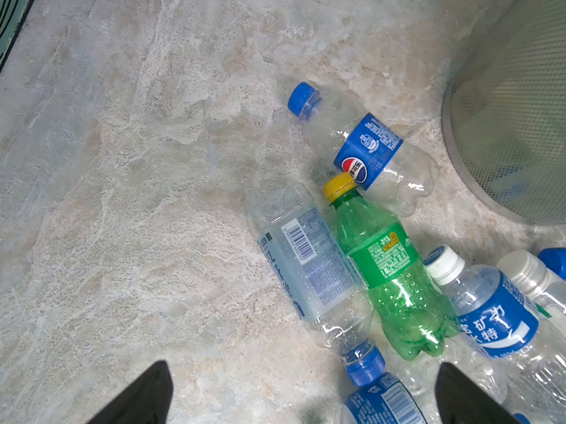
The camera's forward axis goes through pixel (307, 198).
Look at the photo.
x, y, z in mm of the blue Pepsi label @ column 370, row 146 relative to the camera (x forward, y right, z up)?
(258, 60, 51)
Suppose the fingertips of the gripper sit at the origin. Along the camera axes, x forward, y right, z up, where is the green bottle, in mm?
(136, 93, -32)
